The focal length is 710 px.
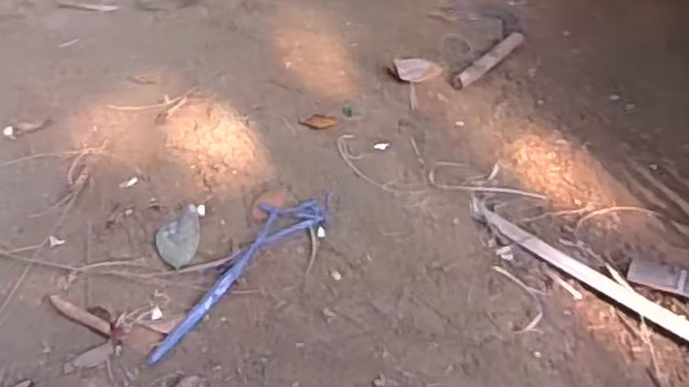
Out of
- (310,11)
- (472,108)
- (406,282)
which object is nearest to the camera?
(406,282)

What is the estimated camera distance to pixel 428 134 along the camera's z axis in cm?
139.3

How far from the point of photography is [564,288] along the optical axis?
3.816ft

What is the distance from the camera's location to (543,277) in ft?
3.840

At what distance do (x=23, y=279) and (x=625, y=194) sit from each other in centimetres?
106.1

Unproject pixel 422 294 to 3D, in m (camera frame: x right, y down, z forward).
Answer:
(0.116, 0.159, 1.127)

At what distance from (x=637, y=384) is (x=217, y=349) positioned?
1.975 feet

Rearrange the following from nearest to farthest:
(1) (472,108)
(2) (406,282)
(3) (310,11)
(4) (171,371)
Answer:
(4) (171,371) → (2) (406,282) → (1) (472,108) → (3) (310,11)

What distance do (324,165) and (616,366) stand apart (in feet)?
1.862

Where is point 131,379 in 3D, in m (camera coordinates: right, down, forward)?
(-0.314, 0.274, 0.993)

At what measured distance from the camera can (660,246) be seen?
126.1 cm

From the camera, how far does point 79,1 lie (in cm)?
168.7

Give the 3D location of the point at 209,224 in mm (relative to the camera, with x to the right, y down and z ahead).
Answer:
(-237, 55, 1209)

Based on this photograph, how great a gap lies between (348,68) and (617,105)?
1.764 feet

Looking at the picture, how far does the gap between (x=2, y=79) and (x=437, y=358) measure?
1086 millimetres

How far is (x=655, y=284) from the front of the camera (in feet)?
3.820

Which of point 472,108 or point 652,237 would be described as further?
point 472,108

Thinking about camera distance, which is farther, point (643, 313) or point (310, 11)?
point (310, 11)

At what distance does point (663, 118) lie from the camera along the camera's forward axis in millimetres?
1560

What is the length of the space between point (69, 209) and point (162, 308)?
0.967 ft

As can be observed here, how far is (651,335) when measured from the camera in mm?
1124

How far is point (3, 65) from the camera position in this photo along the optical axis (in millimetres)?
1496
